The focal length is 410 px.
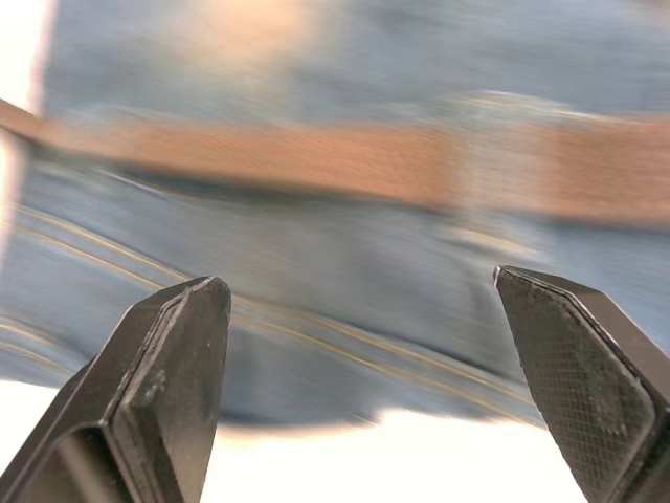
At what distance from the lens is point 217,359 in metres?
0.09

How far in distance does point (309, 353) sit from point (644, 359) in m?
0.09

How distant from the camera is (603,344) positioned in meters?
0.06

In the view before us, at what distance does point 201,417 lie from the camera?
7.7cm

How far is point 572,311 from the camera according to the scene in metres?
0.07

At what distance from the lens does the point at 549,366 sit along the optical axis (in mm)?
79

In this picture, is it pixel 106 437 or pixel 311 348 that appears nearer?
pixel 106 437

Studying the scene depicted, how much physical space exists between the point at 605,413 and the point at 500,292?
0.04m

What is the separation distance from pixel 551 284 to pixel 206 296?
0.07 metres

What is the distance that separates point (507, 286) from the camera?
95mm

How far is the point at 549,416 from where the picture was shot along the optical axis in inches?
3.10

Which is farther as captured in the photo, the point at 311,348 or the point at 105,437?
the point at 311,348

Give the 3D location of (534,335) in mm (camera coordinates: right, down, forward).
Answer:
(43, 19, 86)

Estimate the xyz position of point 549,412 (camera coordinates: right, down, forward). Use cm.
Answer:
(4.2, 3.3, 7.9)

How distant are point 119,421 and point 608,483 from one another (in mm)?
76

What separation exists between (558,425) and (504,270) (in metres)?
0.04

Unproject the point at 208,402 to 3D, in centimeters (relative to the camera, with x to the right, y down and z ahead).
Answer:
(-2.6, 3.2, 8.2)

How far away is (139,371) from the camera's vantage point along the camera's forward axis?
0.198 feet

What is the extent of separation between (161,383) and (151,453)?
0.033 ft

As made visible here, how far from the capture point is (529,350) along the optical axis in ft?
0.29
